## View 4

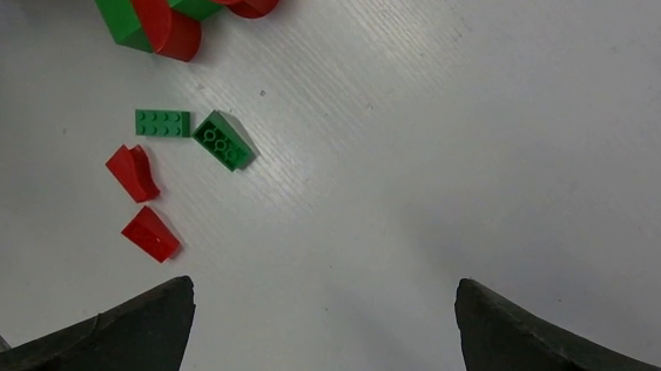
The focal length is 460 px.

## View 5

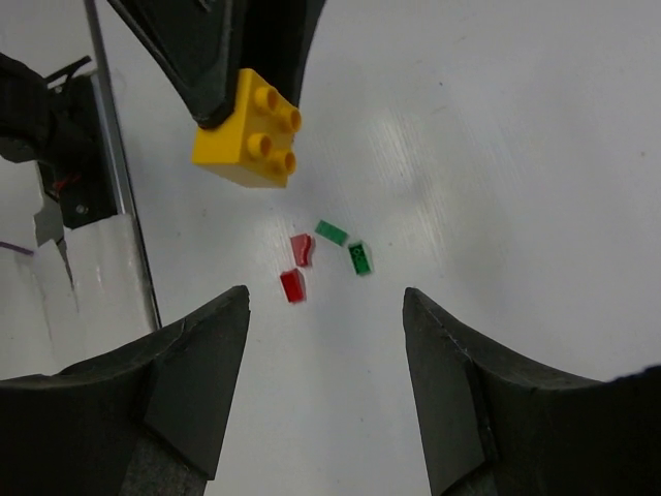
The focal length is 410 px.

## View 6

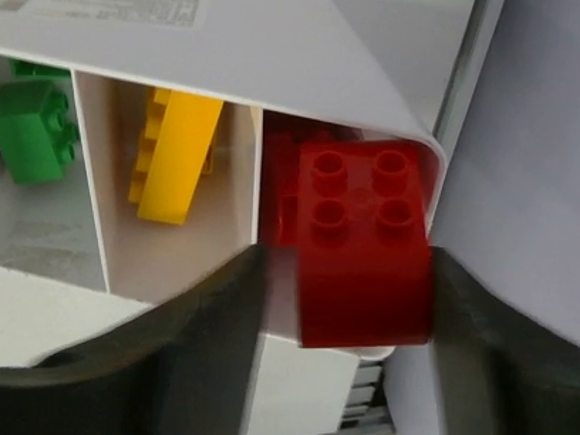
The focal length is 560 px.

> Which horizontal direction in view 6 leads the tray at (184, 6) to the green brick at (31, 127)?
left
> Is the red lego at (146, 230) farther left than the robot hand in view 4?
yes
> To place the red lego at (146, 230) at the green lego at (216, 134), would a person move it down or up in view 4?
up
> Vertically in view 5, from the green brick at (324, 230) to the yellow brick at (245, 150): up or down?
up
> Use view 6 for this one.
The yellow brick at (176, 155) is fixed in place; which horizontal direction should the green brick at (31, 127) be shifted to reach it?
right
